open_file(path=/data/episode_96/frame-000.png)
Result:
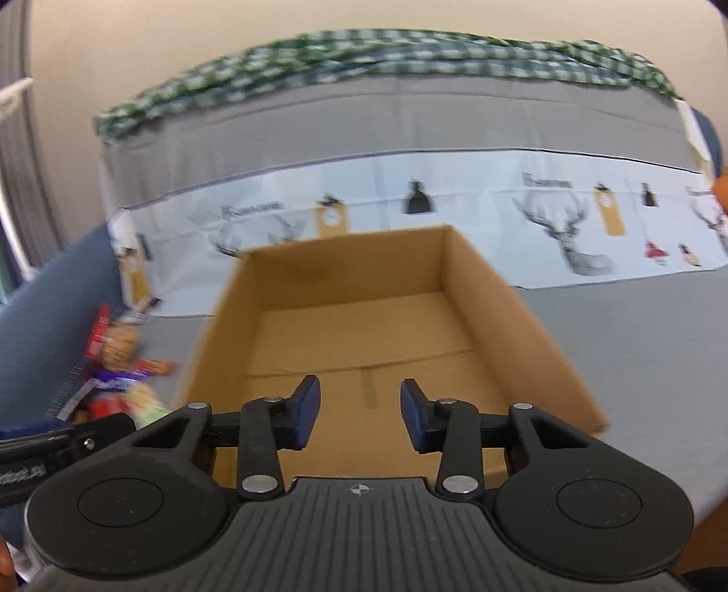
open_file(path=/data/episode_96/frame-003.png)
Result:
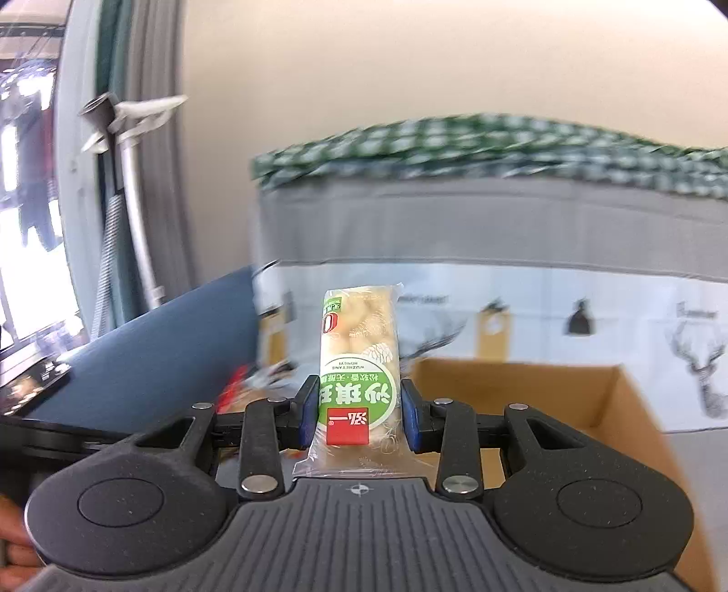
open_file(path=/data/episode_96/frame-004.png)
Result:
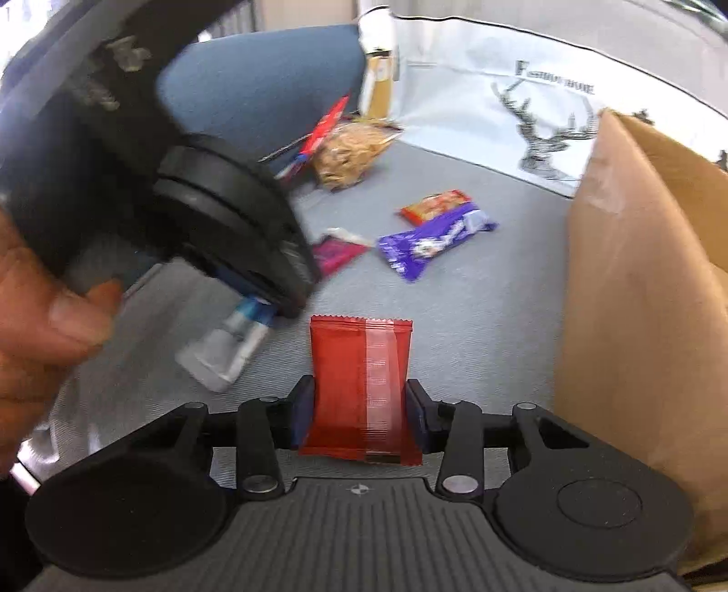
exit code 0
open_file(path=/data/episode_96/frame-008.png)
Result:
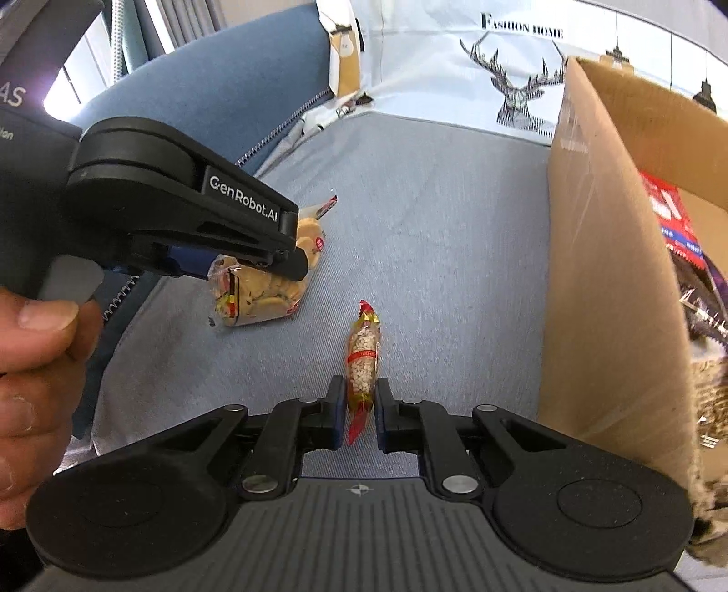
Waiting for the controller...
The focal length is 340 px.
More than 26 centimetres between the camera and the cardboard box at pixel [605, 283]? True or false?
false

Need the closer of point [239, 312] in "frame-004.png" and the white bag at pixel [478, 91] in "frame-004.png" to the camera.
point [239, 312] in "frame-004.png"

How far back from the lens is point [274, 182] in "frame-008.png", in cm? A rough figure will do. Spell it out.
thirty-four centimetres

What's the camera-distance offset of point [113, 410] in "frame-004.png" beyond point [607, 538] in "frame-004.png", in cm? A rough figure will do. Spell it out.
thirteen centimetres

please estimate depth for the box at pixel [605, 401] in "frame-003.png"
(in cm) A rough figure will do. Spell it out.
thirty-five centimetres

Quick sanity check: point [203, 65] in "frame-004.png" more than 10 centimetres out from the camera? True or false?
true

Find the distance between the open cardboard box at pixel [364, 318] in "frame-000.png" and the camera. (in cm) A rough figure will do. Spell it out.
forty-four centimetres

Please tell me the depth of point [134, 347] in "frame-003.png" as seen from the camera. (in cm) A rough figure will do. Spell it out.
forty centimetres

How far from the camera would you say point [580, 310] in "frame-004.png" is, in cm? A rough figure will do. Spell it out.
eighteen centimetres

